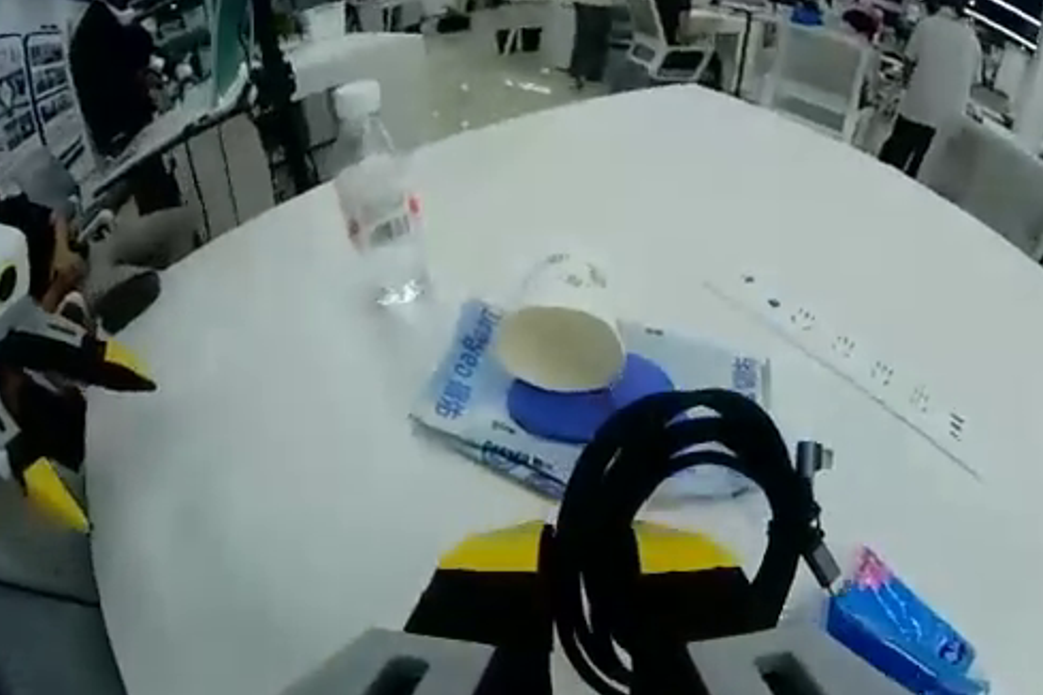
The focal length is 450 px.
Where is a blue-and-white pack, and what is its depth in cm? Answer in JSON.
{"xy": [461, 406], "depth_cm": 27.7}
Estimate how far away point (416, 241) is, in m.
0.313
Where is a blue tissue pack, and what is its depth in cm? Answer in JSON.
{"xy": [879, 617], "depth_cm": 15.9}
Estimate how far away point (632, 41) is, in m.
2.777
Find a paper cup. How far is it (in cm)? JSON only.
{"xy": [557, 342], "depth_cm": 26.1}
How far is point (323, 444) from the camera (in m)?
0.263
